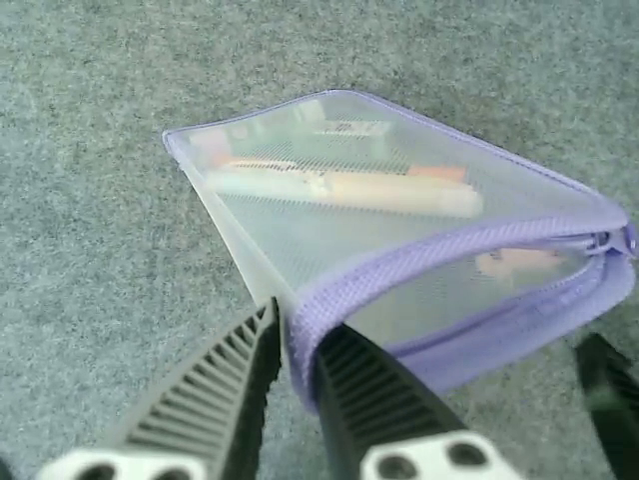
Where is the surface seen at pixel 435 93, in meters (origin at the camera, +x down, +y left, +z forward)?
(-0.099, -0.079, 0.304)

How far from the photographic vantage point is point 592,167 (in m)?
0.31

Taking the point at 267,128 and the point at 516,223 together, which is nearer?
the point at 516,223

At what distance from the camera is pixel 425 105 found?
30.3 cm

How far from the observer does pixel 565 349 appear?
11.52 inches

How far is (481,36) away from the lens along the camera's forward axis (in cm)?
31.0

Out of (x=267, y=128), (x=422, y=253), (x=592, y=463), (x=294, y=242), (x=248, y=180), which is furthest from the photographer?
(x=592, y=463)

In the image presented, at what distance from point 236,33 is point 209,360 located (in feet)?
0.84

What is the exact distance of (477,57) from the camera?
308mm

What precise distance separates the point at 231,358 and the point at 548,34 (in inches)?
12.75

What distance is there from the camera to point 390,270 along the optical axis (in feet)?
0.39

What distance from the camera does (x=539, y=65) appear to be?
1.019 feet

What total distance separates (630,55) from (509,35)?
0.09 meters

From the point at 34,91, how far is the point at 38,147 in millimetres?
37

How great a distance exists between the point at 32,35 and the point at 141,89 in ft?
0.26

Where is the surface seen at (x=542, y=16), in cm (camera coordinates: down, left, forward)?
(-15.6, -15.6, 31.5)

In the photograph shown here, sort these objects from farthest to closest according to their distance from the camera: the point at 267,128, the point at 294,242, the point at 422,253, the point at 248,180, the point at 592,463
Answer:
the point at 592,463
the point at 267,128
the point at 248,180
the point at 294,242
the point at 422,253

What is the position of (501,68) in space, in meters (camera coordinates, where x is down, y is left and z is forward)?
(-0.118, -0.125, 0.309)

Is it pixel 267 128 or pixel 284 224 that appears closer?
pixel 284 224

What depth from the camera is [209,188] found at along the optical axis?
0.21 meters

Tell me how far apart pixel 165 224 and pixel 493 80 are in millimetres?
238

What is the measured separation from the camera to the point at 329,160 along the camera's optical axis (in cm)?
22.5

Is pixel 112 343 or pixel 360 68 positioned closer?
pixel 112 343
